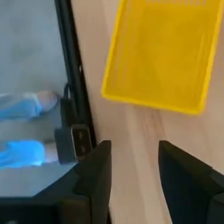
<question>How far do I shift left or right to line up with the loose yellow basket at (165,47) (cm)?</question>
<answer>5.3 centimeters to the right</answer>
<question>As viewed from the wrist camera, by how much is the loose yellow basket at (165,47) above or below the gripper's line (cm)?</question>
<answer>3.4 centimeters up</answer>
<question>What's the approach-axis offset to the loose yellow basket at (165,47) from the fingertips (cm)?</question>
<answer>20.3 centimeters</answer>
